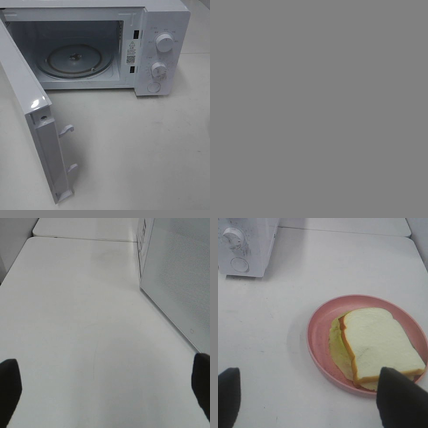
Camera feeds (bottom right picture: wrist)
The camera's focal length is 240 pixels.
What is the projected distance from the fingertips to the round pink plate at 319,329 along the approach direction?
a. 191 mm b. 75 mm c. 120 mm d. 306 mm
d. 306 mm
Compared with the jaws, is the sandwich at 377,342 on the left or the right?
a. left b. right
b. right
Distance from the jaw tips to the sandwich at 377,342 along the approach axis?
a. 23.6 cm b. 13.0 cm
a. 23.6 cm
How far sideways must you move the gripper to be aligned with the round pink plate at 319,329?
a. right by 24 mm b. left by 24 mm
a. right by 24 mm
